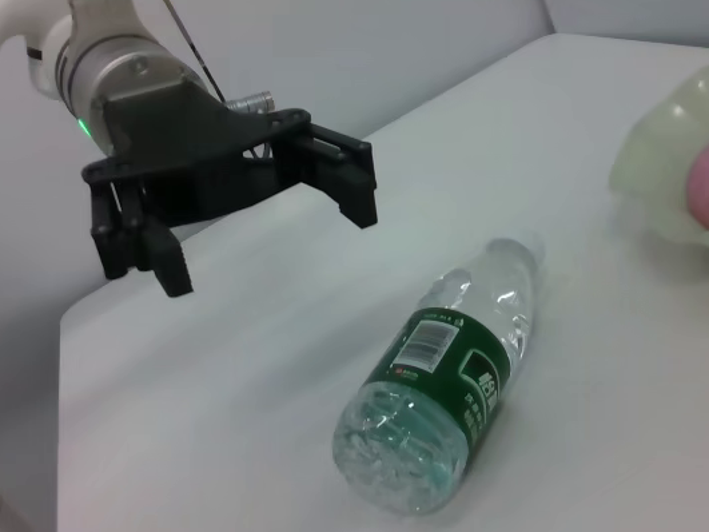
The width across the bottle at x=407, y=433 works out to 5.7 cm.
